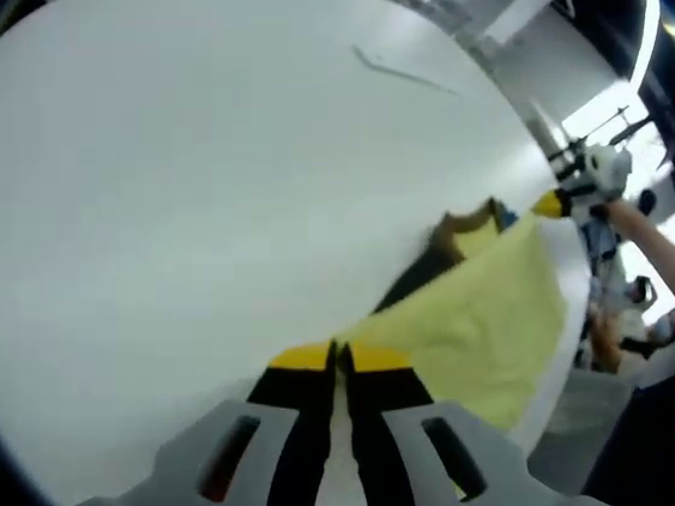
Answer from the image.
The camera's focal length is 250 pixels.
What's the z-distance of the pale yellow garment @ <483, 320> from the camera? 0.188 meters
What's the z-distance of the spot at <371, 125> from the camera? 0.214 meters
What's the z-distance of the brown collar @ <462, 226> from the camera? 0.213 meters
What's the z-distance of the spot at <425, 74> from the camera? 0.333 meters
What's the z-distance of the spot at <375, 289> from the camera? 0.161 meters
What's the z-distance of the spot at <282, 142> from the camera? 0.165 meters
